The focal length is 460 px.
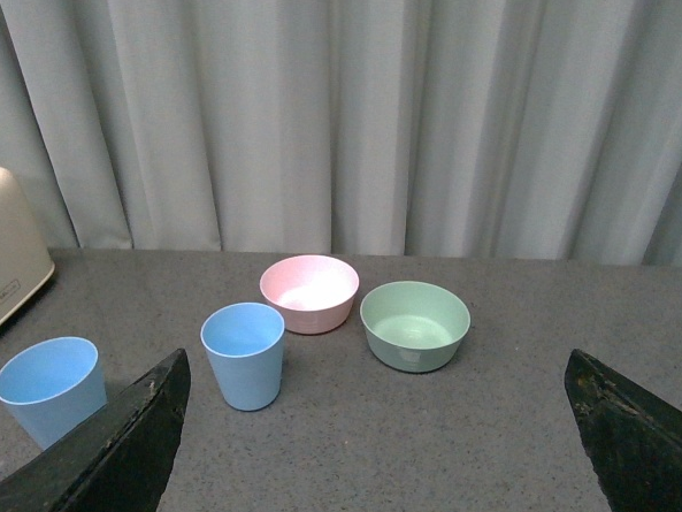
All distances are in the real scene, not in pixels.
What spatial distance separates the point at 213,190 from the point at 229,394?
13.75 inches

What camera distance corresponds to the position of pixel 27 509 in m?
0.06

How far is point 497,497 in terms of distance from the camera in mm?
368

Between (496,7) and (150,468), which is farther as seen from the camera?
(496,7)

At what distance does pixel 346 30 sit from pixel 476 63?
0.17 meters

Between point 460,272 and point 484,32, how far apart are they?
31.4 cm

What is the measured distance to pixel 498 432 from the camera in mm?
423

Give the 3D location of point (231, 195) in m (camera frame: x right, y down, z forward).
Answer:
(-0.162, -0.090, 0.676)

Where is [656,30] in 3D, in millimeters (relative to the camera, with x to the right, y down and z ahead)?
(388, -278, 570)

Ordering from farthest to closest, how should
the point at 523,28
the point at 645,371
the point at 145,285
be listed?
the point at 145,285
the point at 523,28
the point at 645,371

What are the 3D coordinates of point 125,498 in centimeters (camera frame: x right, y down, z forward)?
(-3.6, 4.0, 7.4)

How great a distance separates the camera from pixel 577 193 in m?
0.66

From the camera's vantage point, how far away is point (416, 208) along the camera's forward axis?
2.316ft

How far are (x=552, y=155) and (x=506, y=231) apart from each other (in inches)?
5.46

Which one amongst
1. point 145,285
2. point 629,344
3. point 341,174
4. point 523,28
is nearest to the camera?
point 629,344

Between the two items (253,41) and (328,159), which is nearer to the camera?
(253,41)

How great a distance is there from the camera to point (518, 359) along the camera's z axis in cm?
50.7

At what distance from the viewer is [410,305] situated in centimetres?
55.8

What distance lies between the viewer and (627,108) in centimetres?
62.1

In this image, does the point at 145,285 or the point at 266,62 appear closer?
the point at 266,62

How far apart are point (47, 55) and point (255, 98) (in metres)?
0.25

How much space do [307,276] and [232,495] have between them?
299 mm

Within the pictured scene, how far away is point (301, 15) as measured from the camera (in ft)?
1.76
